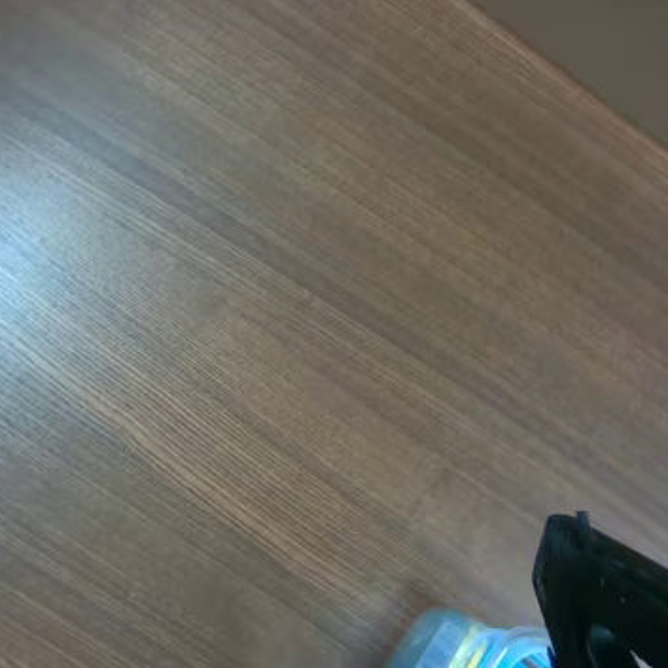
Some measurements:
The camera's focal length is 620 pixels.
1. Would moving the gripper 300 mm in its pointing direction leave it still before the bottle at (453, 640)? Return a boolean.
false
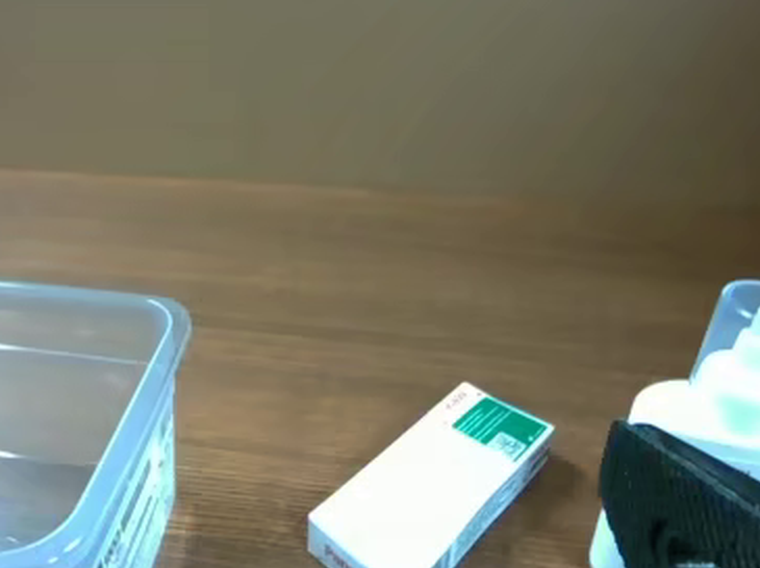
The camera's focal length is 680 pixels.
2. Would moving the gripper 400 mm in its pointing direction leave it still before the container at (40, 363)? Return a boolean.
false
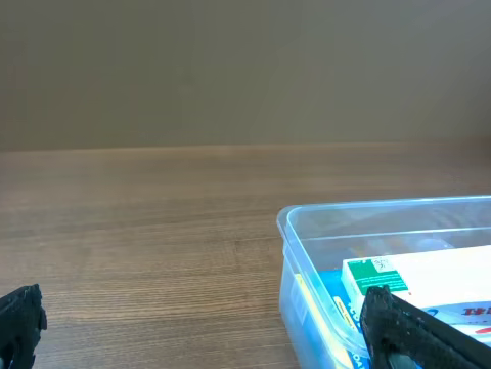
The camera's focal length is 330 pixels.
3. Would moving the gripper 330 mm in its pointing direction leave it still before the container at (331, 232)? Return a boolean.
false
